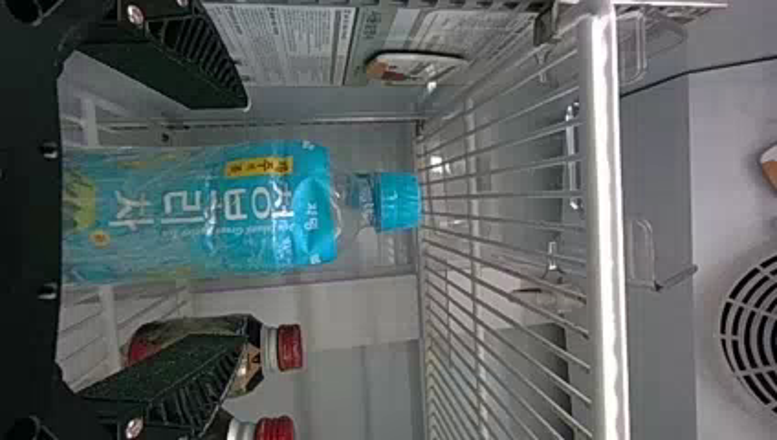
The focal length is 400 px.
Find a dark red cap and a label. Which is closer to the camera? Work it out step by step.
Dark red cap: pixel (290, 332), depth ≈ 33.3 cm
Label: pixel (176, 213), depth ≈ 16.5 cm
Compare the depths: 16.5 < 33.3
Closer to the camera: label
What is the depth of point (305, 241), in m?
0.180
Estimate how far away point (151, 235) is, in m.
0.164
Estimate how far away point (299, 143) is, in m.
0.189
